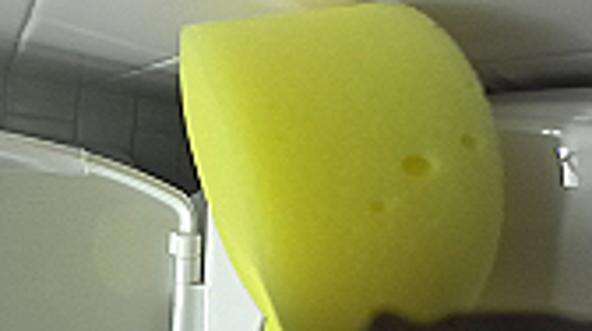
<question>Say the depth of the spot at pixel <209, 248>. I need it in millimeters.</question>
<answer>271 millimeters</answer>
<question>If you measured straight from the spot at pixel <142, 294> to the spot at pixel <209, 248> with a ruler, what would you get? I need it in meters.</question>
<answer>0.072 meters</answer>
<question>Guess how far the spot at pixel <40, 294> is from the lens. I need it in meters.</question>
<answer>0.242 meters</answer>
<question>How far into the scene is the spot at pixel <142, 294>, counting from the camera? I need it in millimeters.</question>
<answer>270 millimeters</answer>
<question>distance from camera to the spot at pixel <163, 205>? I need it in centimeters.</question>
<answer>27.6 centimeters</answer>
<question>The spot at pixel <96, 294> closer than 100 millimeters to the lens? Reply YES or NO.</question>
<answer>NO</answer>
